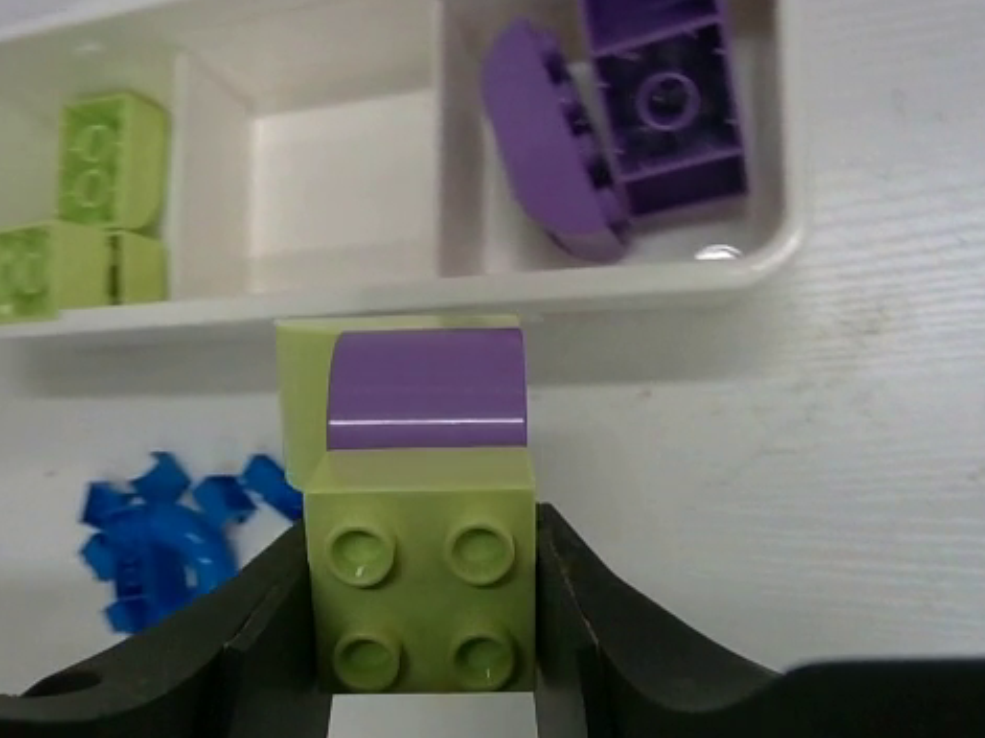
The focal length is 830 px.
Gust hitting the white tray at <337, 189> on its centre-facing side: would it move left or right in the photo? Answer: Left
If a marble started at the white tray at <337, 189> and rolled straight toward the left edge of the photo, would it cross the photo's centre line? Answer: No
